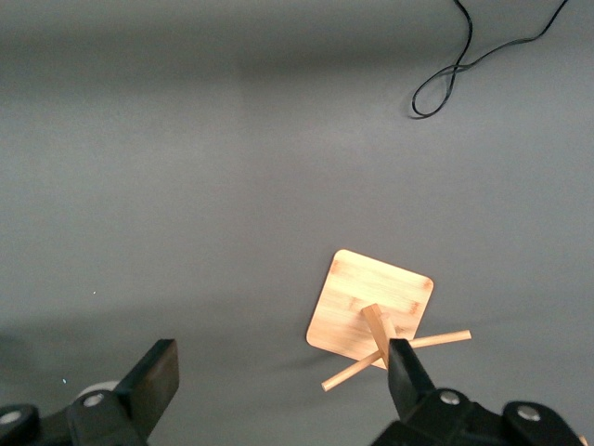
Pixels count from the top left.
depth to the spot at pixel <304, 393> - 587 mm
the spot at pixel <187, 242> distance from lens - 563 mm
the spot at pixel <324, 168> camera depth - 549 mm
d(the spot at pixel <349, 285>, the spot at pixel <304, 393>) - 196 mm
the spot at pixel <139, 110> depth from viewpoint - 542 mm
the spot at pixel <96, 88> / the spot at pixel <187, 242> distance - 270 mm
